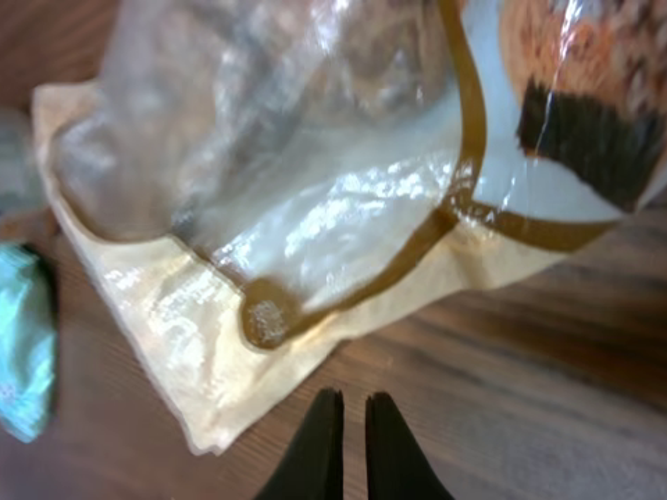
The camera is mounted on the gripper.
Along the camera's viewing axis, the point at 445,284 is 4 in out.
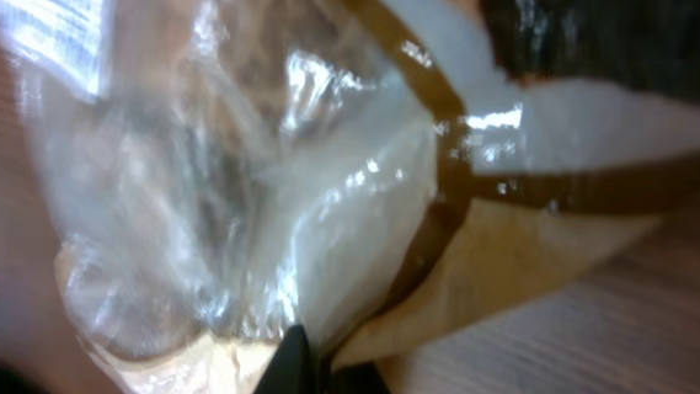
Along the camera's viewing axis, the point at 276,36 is 4 in out.
